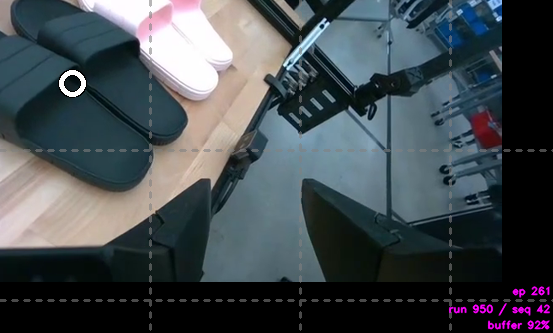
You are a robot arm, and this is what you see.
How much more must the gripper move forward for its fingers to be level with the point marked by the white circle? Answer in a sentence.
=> It's 20.6 cm.
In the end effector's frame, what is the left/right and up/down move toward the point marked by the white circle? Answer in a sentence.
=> Shift 18.9 cm left and 1.8 cm up.
